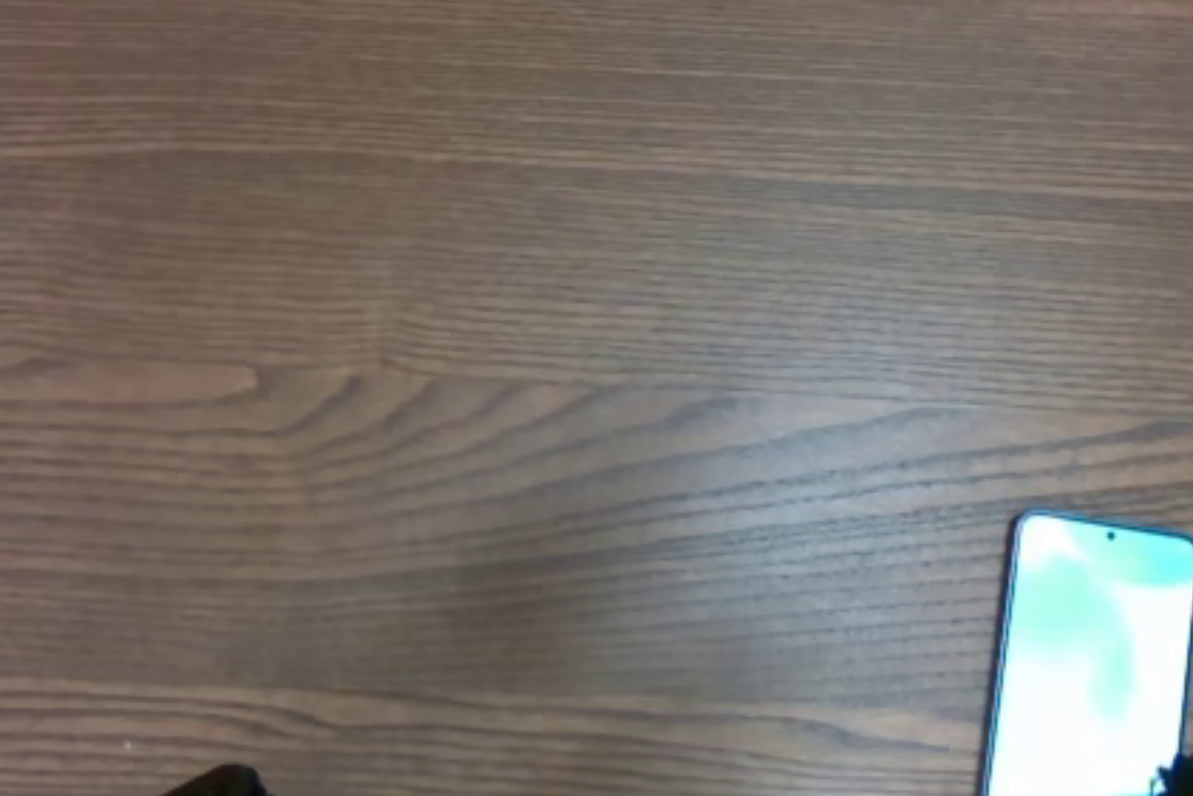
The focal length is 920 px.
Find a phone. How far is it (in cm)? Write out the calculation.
Position in the image: (1103, 582)
Opposite edges: (992, 715), (1181, 739)
Size in pixels = sqrt((1181 - 992)^2 + (739 - 715)^2) = 191 px
True size: about 7.5 cm
Depth = focal length * true size / size in pixels = 920 * 7.5 / 191 = 36.1 cm
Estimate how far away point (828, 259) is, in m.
0.375
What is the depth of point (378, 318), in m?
0.362
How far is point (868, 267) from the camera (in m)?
0.376
